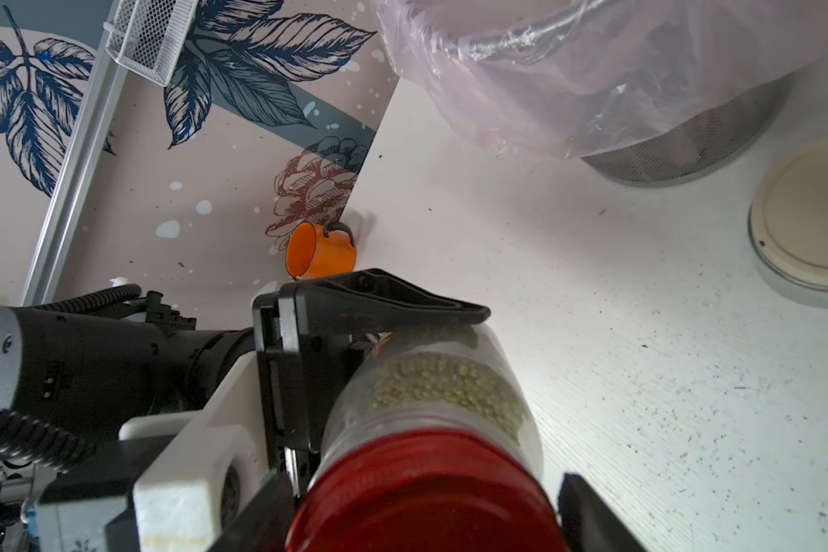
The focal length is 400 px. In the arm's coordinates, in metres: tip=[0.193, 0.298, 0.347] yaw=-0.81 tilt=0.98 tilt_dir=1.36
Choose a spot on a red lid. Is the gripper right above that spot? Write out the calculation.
Red lid: at (427, 535)
Spot straight below the gripper: (425, 494)
Error right in the image ≈ 0.017 m
Error up in the image ≈ -0.001 m
Image right, in the arm's axes = (cos(yaw), sin(yaw)) = (cos(-0.81), sin(-0.81)) = (0.689, -0.724)
Image up, in the arm's axes = (-sin(yaw), cos(yaw)) = (0.724, 0.689)
Move = error right × image right + error up × image up = 0.017 × (0.689, -0.724) + (-0.001) × (0.724, 0.689) = (0.011, -0.013) m
New position = tip + move = (0.193, 0.298) + (0.011, -0.013) = (0.204, 0.285) m
Distance to move = √(0.011² + (-0.013)²) = 0.017 m
Lined up (within 0.02 m)? 0.017 < 0.02, so yes
